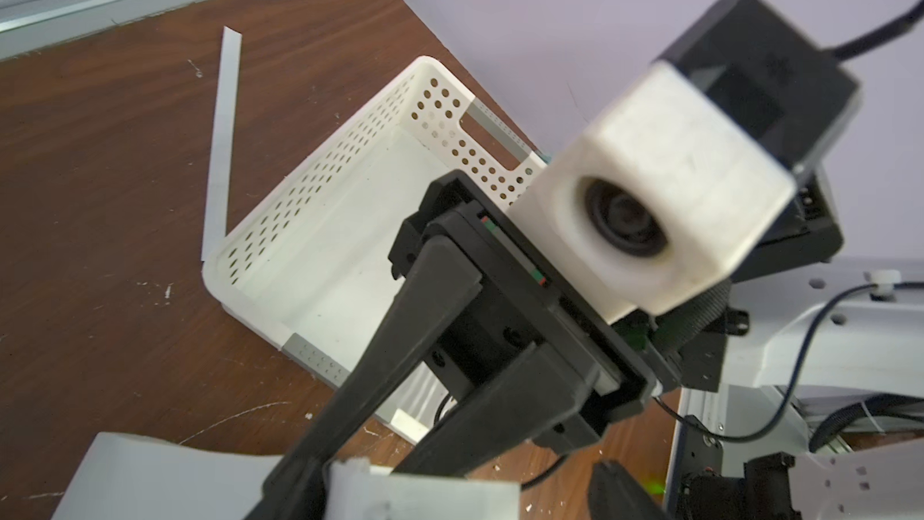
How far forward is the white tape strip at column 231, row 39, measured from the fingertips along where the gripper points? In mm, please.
~362 mm
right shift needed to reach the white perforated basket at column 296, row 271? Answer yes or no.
No
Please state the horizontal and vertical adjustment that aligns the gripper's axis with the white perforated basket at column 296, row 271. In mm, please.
134 mm to the left; 83 mm down
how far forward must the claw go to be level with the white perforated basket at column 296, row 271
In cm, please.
~21.9 cm
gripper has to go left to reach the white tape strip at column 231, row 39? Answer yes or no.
Yes
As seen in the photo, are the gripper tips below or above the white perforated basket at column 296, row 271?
Below
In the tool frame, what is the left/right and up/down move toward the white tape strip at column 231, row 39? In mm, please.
220 mm to the left; 81 mm up
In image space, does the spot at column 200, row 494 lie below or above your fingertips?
Below
